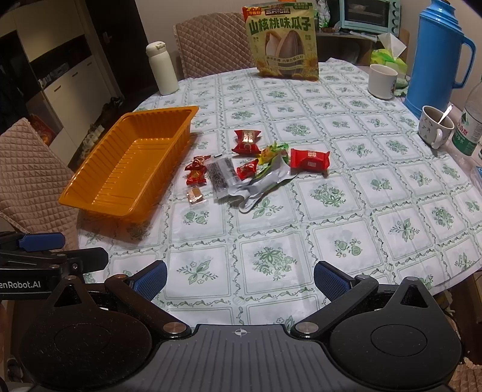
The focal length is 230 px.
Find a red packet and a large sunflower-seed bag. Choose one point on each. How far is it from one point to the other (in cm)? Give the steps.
Red packet: pixel (312, 161), depth ≈ 33.9 cm
Large sunflower-seed bag: pixel (282, 36), depth ≈ 46.9 cm
Offset in the image plane ≈ 39.0 cm
Depth offset = 46.9 - 33.9 = 13.0 cm
Straight-line distance = sqrt(offset in the image plane^2 + depth offset^2) = sqrt(39.0^2 + 13.0^2) = 41.1 cm
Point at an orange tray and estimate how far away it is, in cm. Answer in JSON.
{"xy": [123, 177], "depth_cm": 42.1}
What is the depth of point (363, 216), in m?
0.29
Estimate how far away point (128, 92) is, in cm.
270.2
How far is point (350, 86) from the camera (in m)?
0.53
